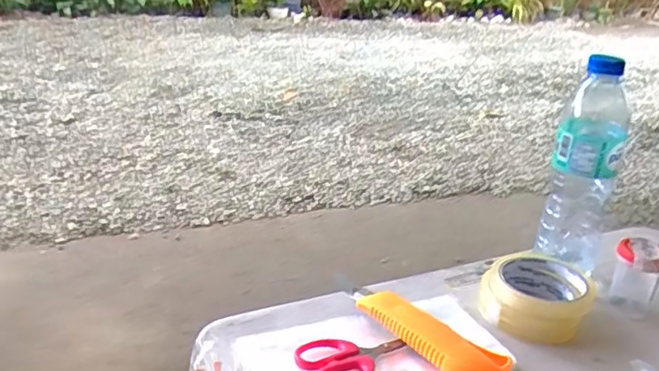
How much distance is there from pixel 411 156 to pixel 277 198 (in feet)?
2.70

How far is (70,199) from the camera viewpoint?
2.05m

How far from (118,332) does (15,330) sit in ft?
0.84

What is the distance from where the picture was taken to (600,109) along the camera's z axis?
21.86 inches

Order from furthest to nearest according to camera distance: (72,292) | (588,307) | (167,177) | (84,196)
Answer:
(167,177) > (84,196) > (72,292) > (588,307)

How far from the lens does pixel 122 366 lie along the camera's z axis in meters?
1.44

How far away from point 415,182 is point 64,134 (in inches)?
60.56

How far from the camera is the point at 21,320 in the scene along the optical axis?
152.3cm

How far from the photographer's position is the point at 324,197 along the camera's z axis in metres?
2.37

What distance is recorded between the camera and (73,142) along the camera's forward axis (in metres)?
2.46

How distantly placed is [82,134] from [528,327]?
2.45 metres

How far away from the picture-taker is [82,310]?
1.56 m

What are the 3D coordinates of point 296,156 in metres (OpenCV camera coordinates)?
(-0.152, -0.133, 2.694)

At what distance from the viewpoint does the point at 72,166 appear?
2.33 m

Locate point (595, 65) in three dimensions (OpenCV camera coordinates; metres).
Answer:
(0.247, -0.112, 0.541)

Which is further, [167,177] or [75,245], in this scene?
[167,177]

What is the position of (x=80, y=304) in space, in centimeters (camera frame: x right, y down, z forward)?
(-67.9, 32.3, 158.5)

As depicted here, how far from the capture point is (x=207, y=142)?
110.46 inches

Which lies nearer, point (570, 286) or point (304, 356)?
point (304, 356)

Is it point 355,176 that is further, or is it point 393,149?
point 393,149

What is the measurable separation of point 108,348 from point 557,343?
126.5 cm

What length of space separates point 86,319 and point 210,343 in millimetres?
1240

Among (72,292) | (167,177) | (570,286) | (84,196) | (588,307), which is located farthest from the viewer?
(167,177)
